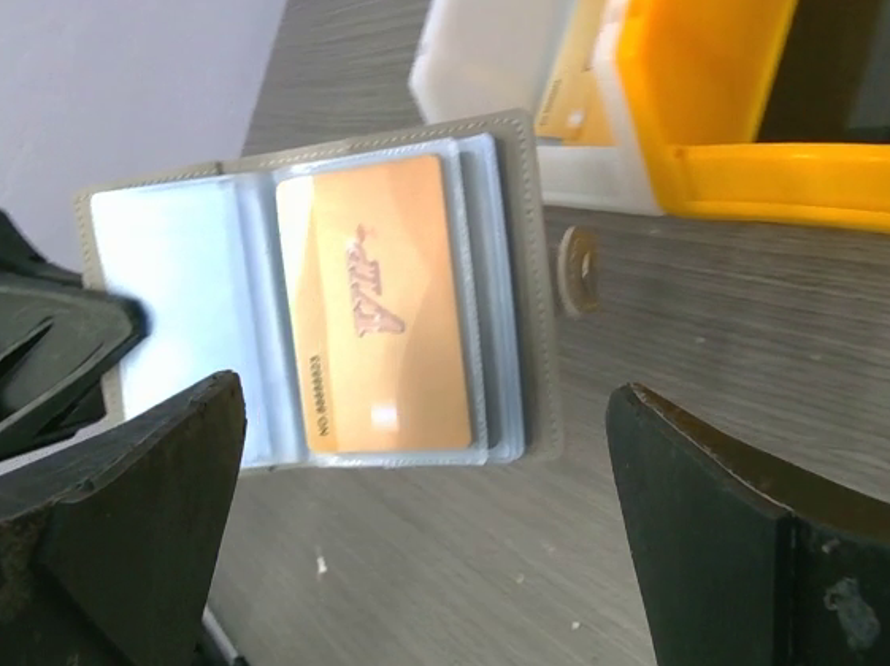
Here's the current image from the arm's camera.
Q: For the next grasp on the card holder at (268, 249), shift left or shift right?
A: Left
Q: Quick check: fingertips to the card holder at (268, 249), along the approach axis, how far? No need to be exact. Spell it out.
A: Three inches
